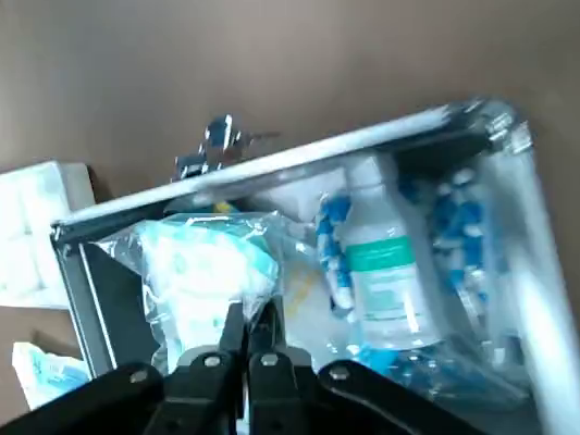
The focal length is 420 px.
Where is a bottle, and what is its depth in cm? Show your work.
Location: (383, 239)
Endpoints: (346, 260), (428, 242)
Apparent size = sqrt((428 - 346)^2 + (260 - 242)^2) = 84 px
True size ≈ 4.2 cm
Depth = focal length * true size / apparent size = 420 * 4.2 / 84 = 21.0 cm
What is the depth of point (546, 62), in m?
0.215
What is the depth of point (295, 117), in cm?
29.1
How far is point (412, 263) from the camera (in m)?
0.204
